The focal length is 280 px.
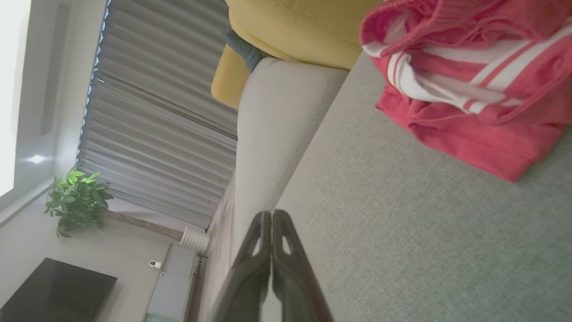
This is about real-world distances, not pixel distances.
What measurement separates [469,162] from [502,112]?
0.042 meters

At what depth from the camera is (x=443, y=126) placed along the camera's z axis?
181mm

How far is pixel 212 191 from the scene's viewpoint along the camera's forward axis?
13.759 ft

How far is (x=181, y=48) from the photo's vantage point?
3.512 meters

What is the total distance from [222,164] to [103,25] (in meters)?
2.167

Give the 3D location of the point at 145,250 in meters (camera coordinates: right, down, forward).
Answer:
(-1.770, 1.119, 3.308)

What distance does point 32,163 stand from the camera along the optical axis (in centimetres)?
332.9

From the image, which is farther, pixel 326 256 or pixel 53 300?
pixel 53 300

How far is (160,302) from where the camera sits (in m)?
2.394

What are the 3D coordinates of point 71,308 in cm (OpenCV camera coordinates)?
(-193.6, 131.6, 223.3)

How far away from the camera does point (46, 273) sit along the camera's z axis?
2.401 metres

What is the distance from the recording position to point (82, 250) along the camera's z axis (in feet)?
9.538

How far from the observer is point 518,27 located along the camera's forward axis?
0.133 m

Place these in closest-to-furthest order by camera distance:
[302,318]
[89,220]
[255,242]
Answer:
[302,318] → [255,242] → [89,220]

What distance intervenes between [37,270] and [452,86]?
3.503 metres

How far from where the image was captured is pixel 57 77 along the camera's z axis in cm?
329.1

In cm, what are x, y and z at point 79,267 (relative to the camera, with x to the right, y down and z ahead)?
(-213.5, 108.9, 262.4)

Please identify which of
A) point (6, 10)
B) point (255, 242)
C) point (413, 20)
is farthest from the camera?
point (6, 10)

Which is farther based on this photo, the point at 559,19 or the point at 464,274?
the point at 464,274

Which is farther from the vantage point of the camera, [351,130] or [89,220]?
[89,220]

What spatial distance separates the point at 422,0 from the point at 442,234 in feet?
0.445

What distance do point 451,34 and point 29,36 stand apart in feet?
12.375

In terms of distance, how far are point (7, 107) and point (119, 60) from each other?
133.8cm
